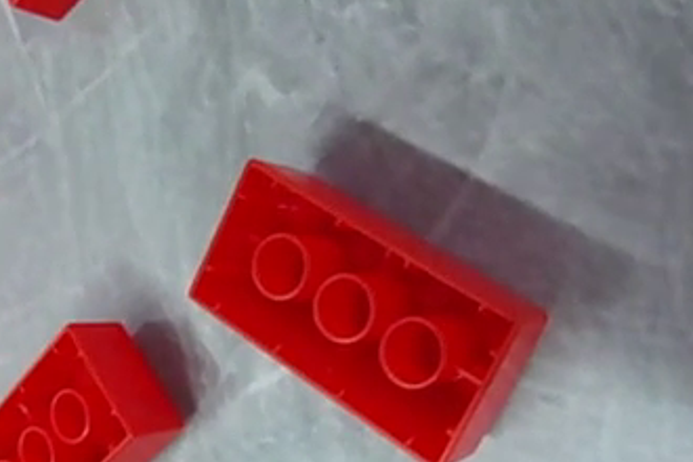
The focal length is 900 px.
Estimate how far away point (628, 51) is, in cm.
16.1
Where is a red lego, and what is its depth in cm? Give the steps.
Pixel: (372, 313)
Endpoints: (315, 385), (407, 232)
Apparent size = √((407 - 315)² + (385 - 232)²) = 179 px
Actual size ≈ 3.3 cm
Distance from the camera = focal length × actual size / apparent size = 900 × 3.3 / 179 = 16.6 cm
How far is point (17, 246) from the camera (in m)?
0.242
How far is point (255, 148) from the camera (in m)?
0.203
